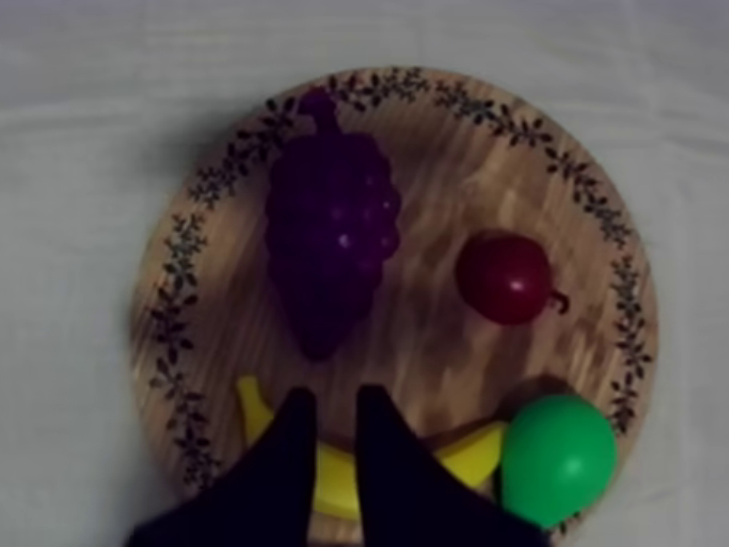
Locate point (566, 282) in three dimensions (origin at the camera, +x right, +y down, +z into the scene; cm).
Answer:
(12.5, 0.6, 33.4)

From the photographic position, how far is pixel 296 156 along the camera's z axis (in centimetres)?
27.1

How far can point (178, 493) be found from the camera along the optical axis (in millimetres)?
279

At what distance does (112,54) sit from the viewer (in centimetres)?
29.5

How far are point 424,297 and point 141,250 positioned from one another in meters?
0.160

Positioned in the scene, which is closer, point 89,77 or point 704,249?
point 89,77

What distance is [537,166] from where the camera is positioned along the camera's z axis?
0.334m

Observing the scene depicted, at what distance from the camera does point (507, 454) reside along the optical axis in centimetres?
29.1

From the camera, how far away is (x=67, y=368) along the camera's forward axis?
280 millimetres

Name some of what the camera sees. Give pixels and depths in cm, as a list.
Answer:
- banana [473, 456]: 29.0 cm
- grapes [332, 233]: 26.6 cm

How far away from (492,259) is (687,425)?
21.3cm

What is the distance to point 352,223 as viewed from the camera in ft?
0.877

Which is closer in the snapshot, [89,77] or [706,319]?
[89,77]

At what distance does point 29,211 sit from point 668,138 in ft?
1.401

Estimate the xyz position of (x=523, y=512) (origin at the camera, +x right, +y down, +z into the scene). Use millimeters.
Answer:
(89, 134, 288)

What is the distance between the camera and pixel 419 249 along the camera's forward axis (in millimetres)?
322

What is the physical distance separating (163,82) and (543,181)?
0.773 feet

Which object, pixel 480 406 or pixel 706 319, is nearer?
pixel 480 406
